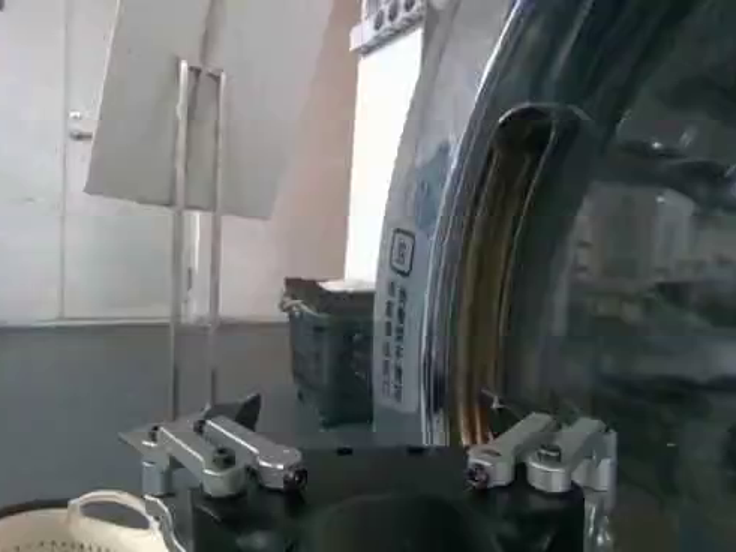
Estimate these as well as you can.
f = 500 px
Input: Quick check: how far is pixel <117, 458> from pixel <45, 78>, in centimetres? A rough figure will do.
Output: 220
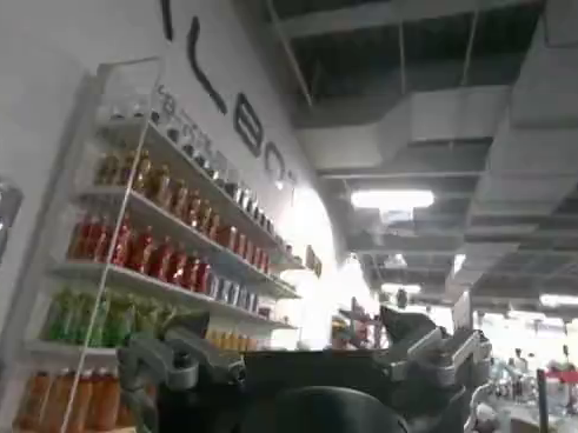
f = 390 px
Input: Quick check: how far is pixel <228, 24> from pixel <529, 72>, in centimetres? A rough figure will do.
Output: 253
